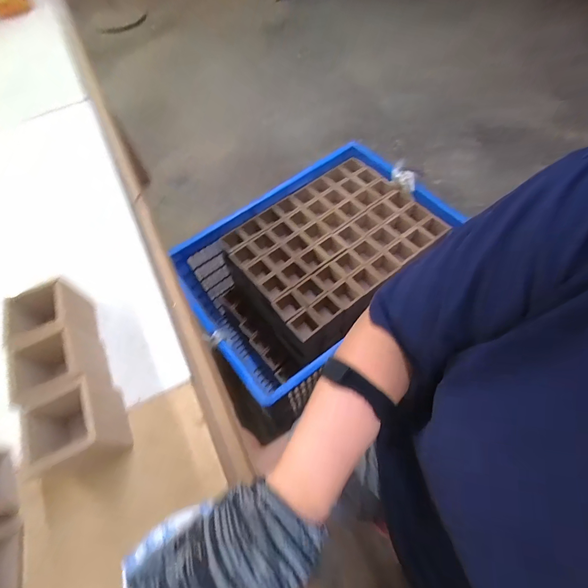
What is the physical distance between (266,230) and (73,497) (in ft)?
2.225

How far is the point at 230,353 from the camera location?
676 millimetres

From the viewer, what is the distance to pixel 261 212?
0.900 meters

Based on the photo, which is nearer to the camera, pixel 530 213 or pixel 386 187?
pixel 530 213

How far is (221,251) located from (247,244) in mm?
89

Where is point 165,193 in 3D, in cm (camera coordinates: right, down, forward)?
(-58.5, -45.9, 146.9)

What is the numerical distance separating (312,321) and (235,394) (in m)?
0.370

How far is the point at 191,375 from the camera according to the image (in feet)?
1.151

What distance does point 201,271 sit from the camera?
921 mm

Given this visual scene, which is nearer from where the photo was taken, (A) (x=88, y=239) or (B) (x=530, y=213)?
(B) (x=530, y=213)

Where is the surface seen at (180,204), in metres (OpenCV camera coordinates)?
(-0.538, -0.424, 1.535)

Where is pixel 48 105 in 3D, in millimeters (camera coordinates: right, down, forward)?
(-480, -368, 631)

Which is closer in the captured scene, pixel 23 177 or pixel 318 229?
pixel 23 177

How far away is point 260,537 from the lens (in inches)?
8.24

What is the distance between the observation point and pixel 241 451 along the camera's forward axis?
0.324 metres

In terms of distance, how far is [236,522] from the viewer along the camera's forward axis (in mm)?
219

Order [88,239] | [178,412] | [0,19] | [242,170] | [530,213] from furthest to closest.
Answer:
[242,170]
[0,19]
[88,239]
[178,412]
[530,213]

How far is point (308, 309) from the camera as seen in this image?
2.466 feet

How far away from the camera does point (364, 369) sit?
0.279 meters

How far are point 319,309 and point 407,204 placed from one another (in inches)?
15.41

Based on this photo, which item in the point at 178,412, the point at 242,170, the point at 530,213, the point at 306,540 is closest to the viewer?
the point at 530,213

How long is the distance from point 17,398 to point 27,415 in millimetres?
32

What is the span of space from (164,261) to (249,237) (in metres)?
0.449
